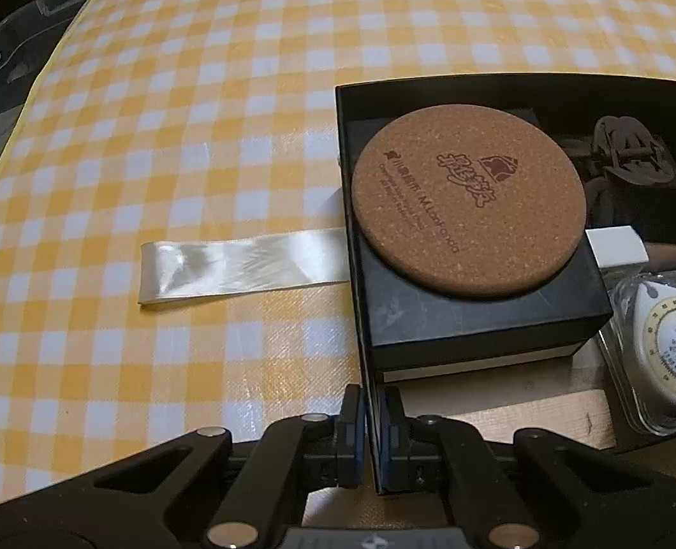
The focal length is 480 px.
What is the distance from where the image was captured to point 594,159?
0.666ft

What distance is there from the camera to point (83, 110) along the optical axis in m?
0.310

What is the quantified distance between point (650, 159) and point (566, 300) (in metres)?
0.105

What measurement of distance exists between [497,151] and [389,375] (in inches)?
4.15

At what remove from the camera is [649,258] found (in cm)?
18.7

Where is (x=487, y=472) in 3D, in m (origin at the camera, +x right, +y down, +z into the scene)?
(0.026, 0.035, 0.076)

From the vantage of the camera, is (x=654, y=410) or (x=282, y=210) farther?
(x=282, y=210)

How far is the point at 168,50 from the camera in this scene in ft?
1.080

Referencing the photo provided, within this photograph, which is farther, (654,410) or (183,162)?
(183,162)

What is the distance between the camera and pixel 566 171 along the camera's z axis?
183 mm

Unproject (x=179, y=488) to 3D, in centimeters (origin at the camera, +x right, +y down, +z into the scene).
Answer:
(-2.7, 3.6, 7.2)

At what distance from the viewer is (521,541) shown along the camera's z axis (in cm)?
5.5

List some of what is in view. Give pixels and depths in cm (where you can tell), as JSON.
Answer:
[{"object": "smaller black box", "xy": [477, 315], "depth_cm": 16.4}, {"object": "white ribbon", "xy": [241, 268], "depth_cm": 24.1}, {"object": "white-capped brown bottle", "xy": [620, 248], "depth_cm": 19.0}, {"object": "round cork coaster", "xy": [469, 201], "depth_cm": 18.0}, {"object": "black open box", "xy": [541, 89], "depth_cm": 20.6}, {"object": "pale wooden block", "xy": [541, 421]}]

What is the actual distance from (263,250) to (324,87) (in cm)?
12.3

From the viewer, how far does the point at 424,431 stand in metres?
0.104

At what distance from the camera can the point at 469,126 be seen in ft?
0.652

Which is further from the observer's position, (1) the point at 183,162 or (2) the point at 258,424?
(1) the point at 183,162

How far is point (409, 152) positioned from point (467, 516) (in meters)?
0.159
